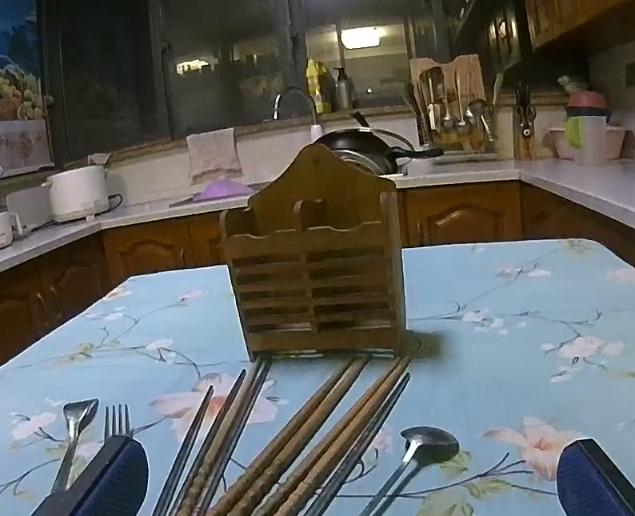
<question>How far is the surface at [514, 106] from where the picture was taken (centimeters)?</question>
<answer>About 170 cm from the camera.</answer>
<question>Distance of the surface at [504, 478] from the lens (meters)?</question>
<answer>It's about 0.23 m away.</answer>
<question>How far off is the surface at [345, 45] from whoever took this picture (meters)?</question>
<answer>2.02 m, roughly.</answer>
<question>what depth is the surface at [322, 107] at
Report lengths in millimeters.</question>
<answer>It's roughly 1919 mm from the lens.</answer>
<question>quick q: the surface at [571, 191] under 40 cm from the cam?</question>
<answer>no</answer>
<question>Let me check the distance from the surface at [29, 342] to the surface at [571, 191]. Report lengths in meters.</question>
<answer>Straight line: 1.41 m.</answer>
